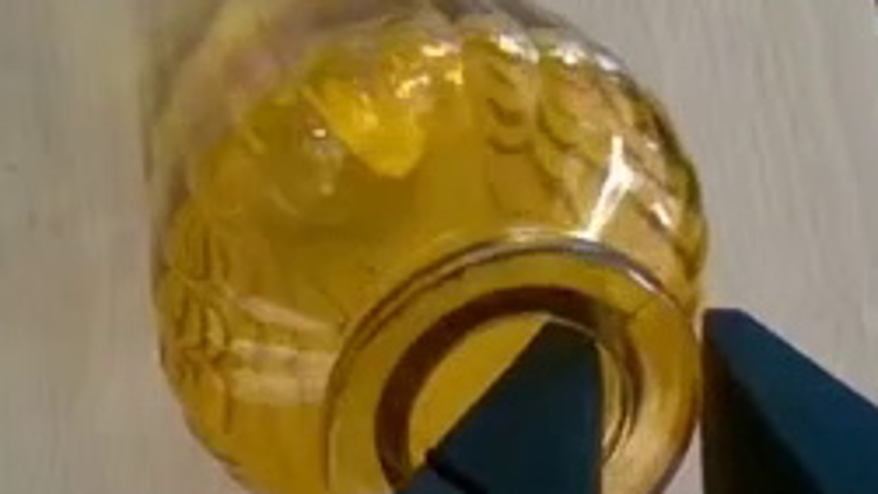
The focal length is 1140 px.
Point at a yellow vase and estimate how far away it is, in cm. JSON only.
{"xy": [425, 187], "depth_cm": 10.5}
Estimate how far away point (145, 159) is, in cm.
18.5
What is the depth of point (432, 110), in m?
0.106
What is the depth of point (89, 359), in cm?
17.8
